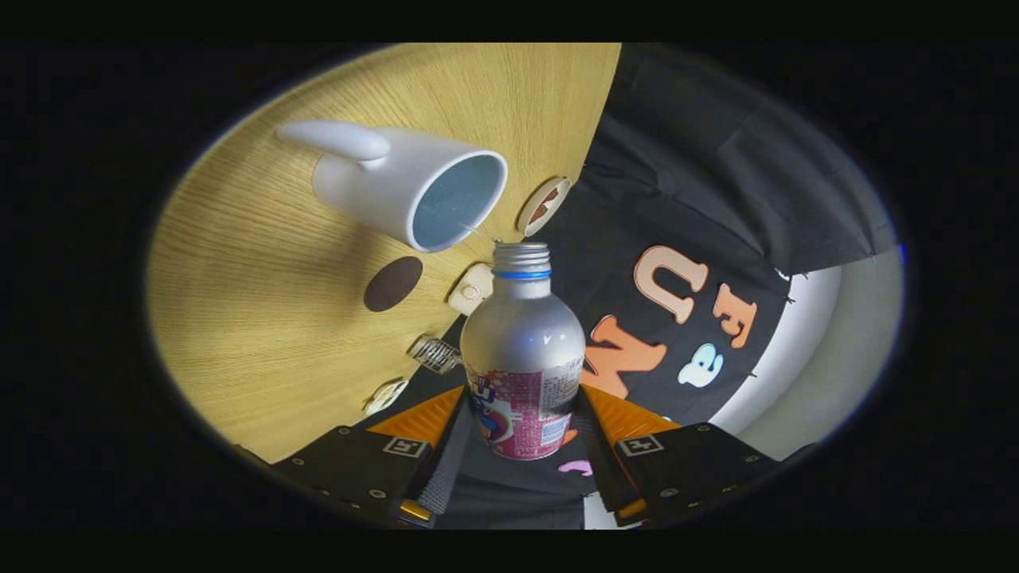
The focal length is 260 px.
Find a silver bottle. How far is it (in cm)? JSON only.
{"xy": [521, 342], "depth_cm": 10.6}
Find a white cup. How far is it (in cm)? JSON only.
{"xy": [414, 187], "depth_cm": 9.9}
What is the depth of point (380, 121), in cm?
11.7
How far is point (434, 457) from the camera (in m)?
0.069
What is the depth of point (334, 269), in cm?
17.9
